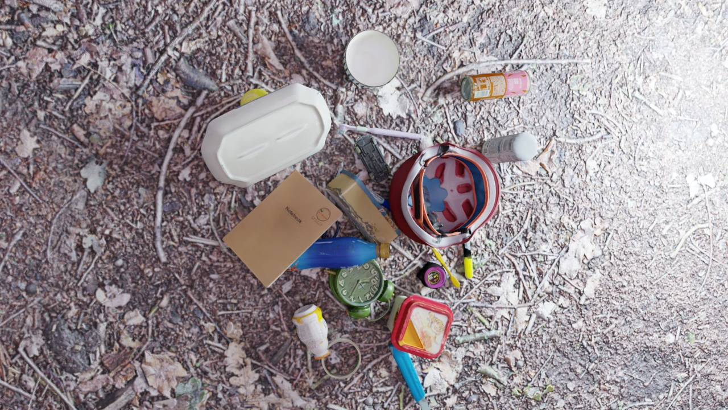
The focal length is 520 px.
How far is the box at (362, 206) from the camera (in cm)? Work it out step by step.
Edges: (337, 174), (393, 240)
Actual span ≈ 17.6 cm
Span in the image = √((393 - 337)² + (240 - 174)²) = 87 px
Depth = focal length × actual span / span in the image = 520 × 17.6 / 87 = 105.2 cm
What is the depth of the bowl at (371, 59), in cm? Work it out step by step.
Edges: (371, 30), (371, 88)
Actual span ≈ 12.2 cm
Span in the image = 88 - 30 = 58 px
Depth = focal length × actual span / span in the image = 520 × 12.2 / 58 = 109.4 cm
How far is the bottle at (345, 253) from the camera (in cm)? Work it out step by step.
Edges: (296, 259), (390, 256)
Actual span ≈ 18.7 cm
Span in the image = √((390 - 296)² + (259 - 256)²) = 94 px
Depth = focal length × actual span / span in the image = 520 × 18.7 / 94 = 103.4 cm
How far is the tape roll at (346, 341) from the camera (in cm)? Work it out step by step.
Edges: (340, 337), (340, 379)
Actual span ≈ 9.0 cm
Span in the image = 379 - 337 = 42 px
Depth = focal length × actual span / span in the image = 520 × 9.0 / 42 = 111.4 cm
